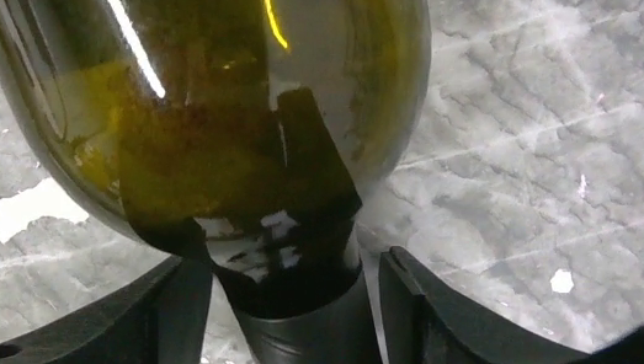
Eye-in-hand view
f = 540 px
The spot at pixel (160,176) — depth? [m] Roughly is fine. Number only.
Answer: 0.09
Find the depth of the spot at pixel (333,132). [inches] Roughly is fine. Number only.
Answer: 4
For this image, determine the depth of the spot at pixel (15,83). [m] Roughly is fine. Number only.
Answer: 0.09
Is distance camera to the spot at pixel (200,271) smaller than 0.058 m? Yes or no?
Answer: No
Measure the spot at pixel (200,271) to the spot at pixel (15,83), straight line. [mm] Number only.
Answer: 59
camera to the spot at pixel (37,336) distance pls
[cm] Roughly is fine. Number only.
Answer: 8
